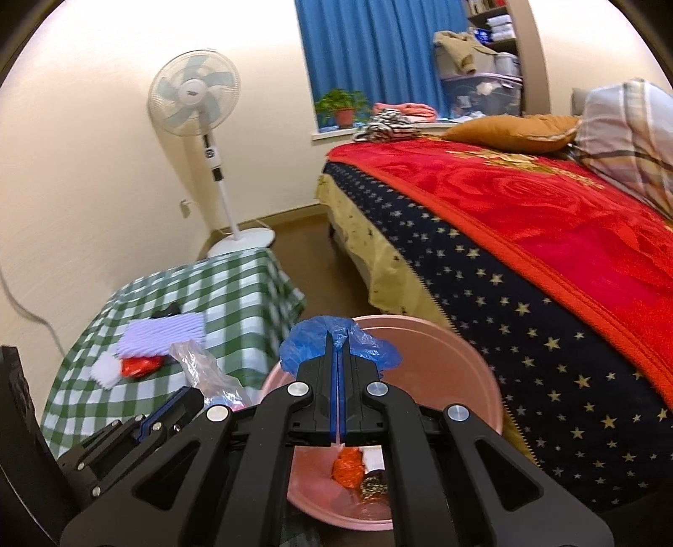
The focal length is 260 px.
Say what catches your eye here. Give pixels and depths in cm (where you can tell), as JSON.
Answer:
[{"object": "bin", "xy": [463, 362], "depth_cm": 25.9}, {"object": "crumpled blue plastic bag", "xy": [311, 343]}, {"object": "orange wrapper", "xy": [347, 467], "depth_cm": 35.1}]

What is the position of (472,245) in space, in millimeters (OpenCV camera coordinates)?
(136, -31, 232)

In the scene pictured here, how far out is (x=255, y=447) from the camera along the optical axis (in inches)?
2.04

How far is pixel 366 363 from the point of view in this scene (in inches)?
3.74

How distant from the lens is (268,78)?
1.092 m

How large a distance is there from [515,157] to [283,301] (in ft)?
2.107

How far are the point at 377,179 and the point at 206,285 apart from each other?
38.3 cm

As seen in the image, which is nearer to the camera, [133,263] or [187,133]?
[133,263]

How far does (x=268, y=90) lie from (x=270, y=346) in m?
1.412

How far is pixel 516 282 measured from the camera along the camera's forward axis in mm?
177

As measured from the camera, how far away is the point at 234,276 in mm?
455

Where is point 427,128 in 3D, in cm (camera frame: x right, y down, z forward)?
(60.8, -97.8, 143.8)

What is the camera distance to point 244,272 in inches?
18.00

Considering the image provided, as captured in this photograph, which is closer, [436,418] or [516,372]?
[436,418]

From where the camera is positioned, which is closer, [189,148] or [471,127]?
[471,127]

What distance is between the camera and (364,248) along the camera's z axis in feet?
2.009

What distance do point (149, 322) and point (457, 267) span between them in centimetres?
43.1

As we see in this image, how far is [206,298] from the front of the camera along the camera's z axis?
1.361ft
